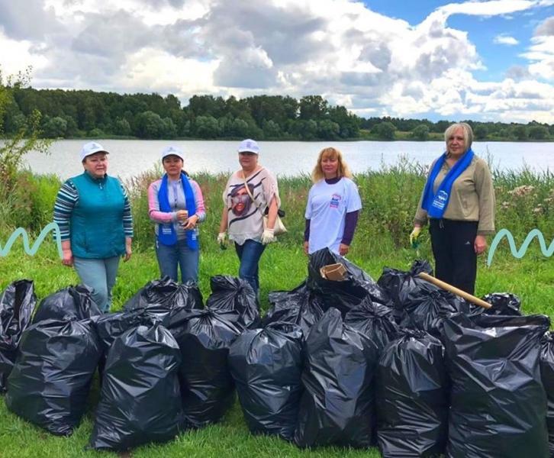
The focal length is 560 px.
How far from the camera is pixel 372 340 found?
3041 mm

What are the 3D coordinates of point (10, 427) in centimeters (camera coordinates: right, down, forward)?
(-145, 108, 306)

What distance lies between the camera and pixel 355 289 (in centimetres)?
364

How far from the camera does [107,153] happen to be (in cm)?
392

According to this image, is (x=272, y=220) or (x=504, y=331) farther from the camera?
(x=272, y=220)

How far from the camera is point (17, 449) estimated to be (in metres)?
2.87

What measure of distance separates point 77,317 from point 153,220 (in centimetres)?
111

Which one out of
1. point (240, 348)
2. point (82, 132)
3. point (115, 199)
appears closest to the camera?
point (240, 348)

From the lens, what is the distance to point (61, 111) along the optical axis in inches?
616

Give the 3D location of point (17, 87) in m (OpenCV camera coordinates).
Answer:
(-4.45, -2.43, 9.65)

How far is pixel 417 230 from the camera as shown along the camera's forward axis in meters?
4.54

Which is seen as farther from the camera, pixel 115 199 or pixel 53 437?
pixel 115 199

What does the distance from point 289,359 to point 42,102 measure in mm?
10650

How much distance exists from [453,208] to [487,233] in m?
0.29

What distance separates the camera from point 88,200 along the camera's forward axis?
12.7 ft

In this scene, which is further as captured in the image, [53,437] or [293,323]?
[293,323]

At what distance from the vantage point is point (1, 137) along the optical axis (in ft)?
32.1

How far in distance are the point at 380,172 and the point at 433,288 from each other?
608cm

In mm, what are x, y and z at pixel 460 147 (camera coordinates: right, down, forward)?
(1323, -586, 4047)

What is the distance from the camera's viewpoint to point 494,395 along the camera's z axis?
257 cm

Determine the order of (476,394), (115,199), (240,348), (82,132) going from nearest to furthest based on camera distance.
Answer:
1. (476,394)
2. (240,348)
3. (115,199)
4. (82,132)

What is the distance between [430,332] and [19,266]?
16.5 ft

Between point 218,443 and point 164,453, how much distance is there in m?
0.29
